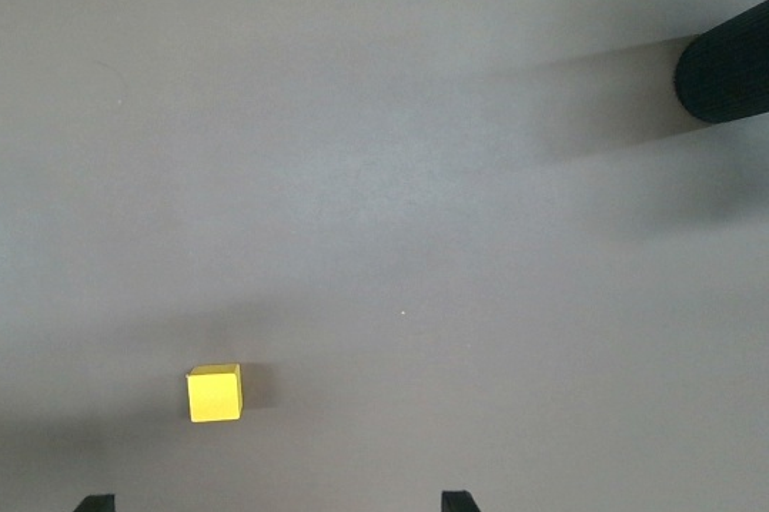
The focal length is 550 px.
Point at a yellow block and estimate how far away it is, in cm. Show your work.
Position in the image: (216, 388)
Opposite edges: (213, 366), (216, 420)
Size in the image = √((216 − 213)² + (420 − 366)²) = 54 px
True size ≈ 5.5 cm
Depth = focal length × true size / size in the image = 550 × 5.5 / 54 = 56.0 cm
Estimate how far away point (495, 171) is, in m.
0.581
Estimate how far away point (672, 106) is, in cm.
57.3
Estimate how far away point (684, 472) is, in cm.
62.5
